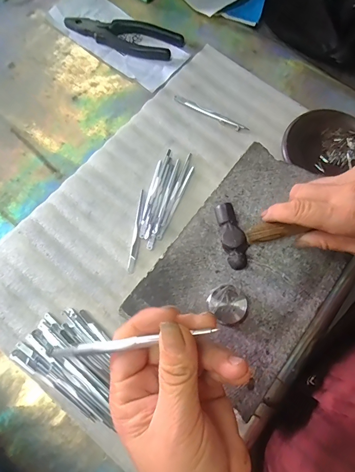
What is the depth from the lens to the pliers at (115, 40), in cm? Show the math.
Opposite edges: (64, 19), (184, 46)
Actual size across the view ≈ 17.2 cm
Size in pixels = √((184 − 64)² + (46 − 19)²) = 123 px
Focal length ≈ 320 px
Depth = focal length × actual size / size in pixels = 320 × 17.2 / 123 = 44.7 cm
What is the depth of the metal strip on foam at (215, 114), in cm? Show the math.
Opposite edges: (175, 95), (247, 130)
Actual size across the view ≈ 10.7 cm
Size in pixels = √((247 − 175)² + (130 − 95)²) = 80 px
Depth = focal length × actual size / size in pixels = 320 × 10.7 / 80 = 42.8 cm
